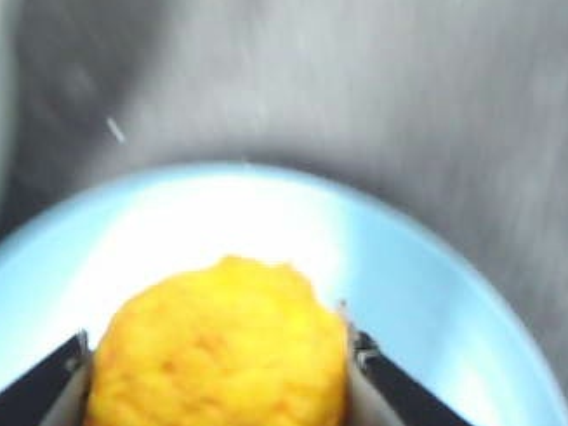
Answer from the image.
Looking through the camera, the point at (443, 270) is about 232 millimeters away.
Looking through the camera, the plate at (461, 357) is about 240 millimeters away.
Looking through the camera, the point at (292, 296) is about 118 millimeters away.
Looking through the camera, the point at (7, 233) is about 255 millimeters away.
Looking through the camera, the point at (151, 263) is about 244 millimeters away.
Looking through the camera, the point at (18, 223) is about 256 millimeters away.
